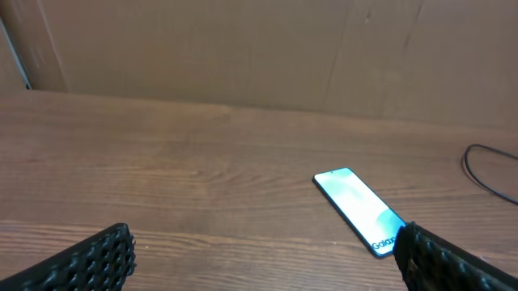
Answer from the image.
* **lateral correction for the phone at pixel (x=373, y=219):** right
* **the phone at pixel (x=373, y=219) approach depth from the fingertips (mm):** 212
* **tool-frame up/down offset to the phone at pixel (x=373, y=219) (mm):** 180 down
